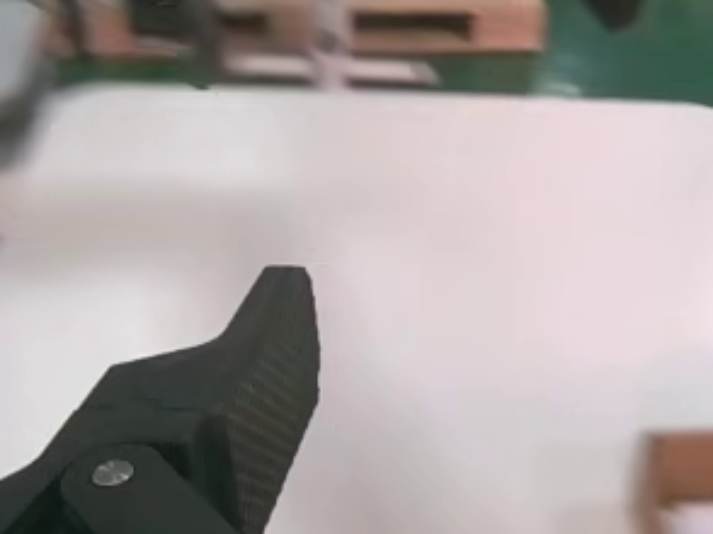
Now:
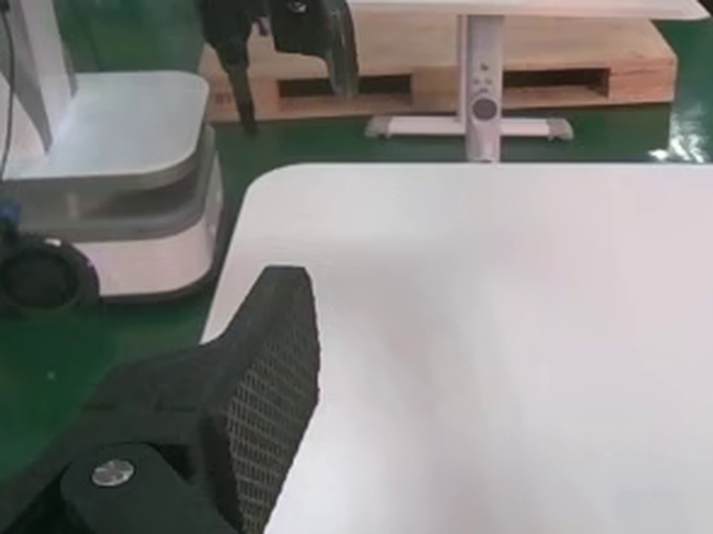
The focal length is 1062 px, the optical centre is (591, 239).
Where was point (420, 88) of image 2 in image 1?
[272, 28]
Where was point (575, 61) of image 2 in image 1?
[438, 5]
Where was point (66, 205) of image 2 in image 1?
out of view
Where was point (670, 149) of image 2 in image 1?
[534, 95]
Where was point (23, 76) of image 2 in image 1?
out of view
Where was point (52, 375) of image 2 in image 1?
out of view
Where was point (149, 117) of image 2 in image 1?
out of view
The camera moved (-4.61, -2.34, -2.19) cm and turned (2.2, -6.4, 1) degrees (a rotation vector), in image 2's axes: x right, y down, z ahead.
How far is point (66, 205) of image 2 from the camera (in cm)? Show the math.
Same point in image 1: out of view, so can't triangulate
Estimated depth ≈ 186.3 cm
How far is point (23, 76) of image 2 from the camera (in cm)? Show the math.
Same point in image 1: out of view, so can't triangulate
Estimated depth ≈ 178.3 cm
